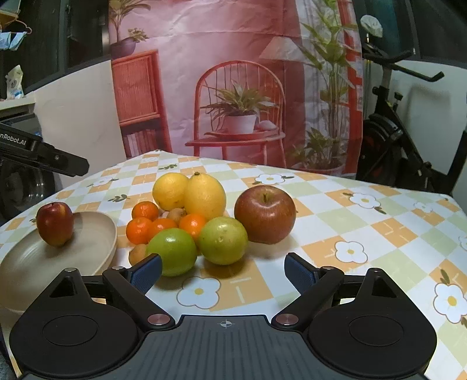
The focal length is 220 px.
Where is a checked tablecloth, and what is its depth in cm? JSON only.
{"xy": [350, 222], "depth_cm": 25.1}
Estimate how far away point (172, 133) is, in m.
0.860
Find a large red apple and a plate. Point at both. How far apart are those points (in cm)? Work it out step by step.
Large red apple: at (265, 214), depth ~ 20.5 cm
Plate: at (58, 263), depth ~ 21.3 cm
Offset in the image plane ~ 26.0 cm
Depth offset = 21.3 - 20.5 = 0.8 cm
Distance = sqrt(offset in the image plane**2 + depth offset**2) = sqrt(26.0**2 + 0.8**2) = 26.0 cm
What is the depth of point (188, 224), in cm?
23.1
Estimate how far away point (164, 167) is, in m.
0.510
